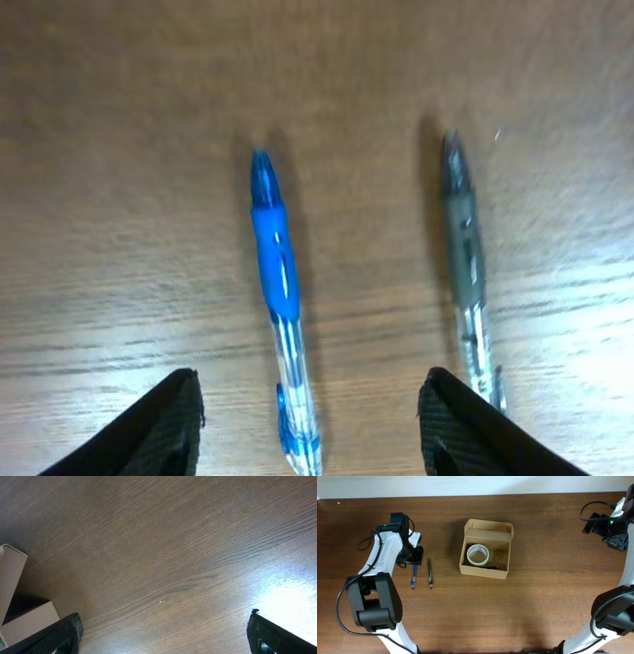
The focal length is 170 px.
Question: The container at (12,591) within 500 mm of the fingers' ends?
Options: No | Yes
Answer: Yes

